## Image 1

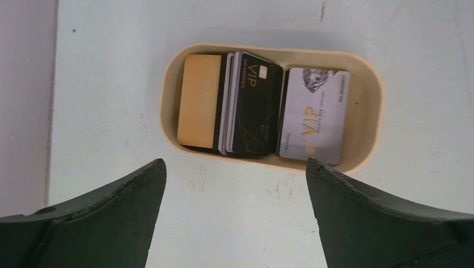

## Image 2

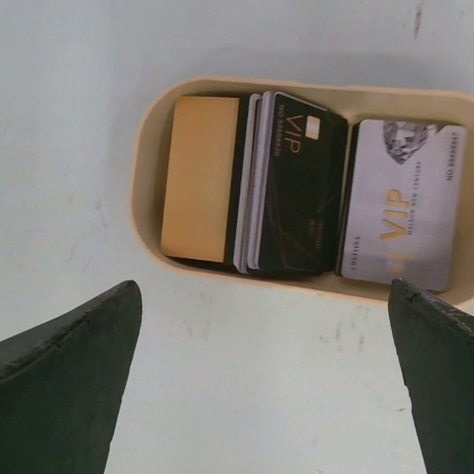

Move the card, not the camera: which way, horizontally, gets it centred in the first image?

Left.

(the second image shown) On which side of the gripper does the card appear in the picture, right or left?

Right.

